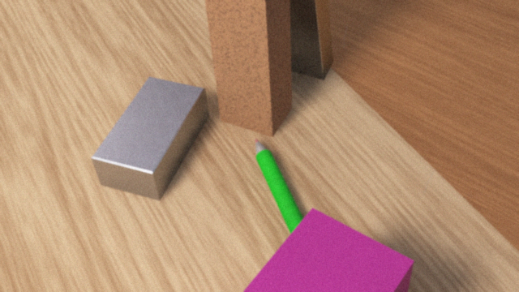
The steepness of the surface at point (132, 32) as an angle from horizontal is 0°.
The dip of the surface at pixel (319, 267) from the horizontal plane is 0°.
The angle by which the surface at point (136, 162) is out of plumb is 90°.
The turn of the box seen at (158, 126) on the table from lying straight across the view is 70°.
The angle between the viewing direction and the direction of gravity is 43°.
